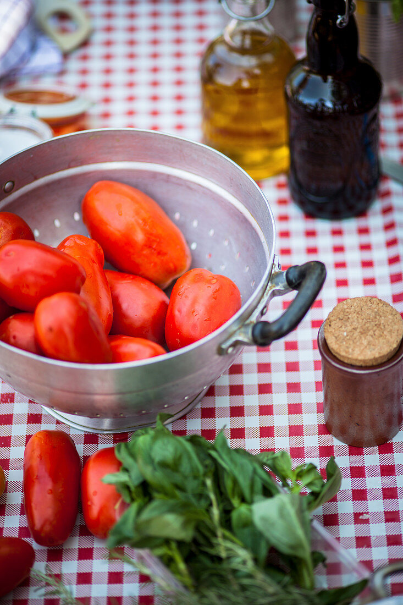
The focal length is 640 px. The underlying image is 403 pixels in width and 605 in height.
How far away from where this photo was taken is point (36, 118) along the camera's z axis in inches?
41.4

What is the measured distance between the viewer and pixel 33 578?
2.06 ft

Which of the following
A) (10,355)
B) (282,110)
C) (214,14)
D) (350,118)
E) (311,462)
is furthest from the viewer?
(214,14)

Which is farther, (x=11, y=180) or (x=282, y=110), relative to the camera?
(x=282, y=110)

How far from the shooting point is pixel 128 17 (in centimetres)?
136

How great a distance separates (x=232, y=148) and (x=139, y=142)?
0.25 m

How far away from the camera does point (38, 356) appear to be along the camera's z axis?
0.57 metres

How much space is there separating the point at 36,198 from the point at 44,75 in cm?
54

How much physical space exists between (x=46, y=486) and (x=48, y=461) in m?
0.03

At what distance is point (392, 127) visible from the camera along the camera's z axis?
1.13m

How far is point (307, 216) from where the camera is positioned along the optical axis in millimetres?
1007

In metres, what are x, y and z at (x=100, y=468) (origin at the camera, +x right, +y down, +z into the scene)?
(-0.10, 0.16, 0.62)

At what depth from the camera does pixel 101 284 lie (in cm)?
70

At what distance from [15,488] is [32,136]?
578 millimetres

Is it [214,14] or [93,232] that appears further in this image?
[214,14]

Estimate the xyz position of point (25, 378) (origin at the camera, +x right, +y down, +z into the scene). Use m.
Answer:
(-0.17, 0.07, 0.61)

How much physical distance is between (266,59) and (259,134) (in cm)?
11

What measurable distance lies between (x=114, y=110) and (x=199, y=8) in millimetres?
366

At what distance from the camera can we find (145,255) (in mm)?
781

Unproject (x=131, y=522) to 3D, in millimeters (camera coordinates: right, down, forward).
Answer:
(-59, 185, 535)

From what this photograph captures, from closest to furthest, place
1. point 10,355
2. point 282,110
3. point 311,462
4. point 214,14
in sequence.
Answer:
point 10,355
point 311,462
point 282,110
point 214,14

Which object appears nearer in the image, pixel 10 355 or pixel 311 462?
pixel 10 355

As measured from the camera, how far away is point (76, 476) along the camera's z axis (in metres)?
0.65
